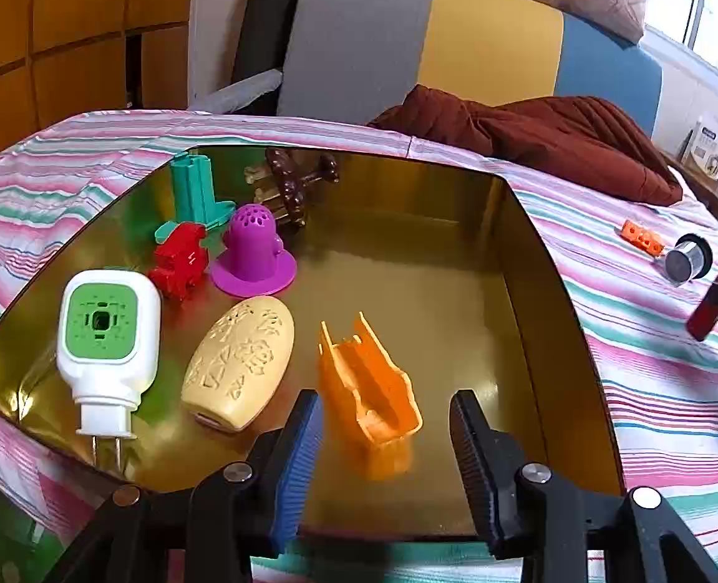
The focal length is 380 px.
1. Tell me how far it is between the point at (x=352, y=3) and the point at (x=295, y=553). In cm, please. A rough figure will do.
115 centimetres
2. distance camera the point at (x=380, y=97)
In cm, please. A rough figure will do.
95 centimetres
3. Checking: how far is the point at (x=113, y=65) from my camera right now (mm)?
804 millimetres
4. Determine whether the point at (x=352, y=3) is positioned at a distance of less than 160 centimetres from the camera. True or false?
True
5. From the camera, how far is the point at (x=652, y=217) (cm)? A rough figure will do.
46 centimetres
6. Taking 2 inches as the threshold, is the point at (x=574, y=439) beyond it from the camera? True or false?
True
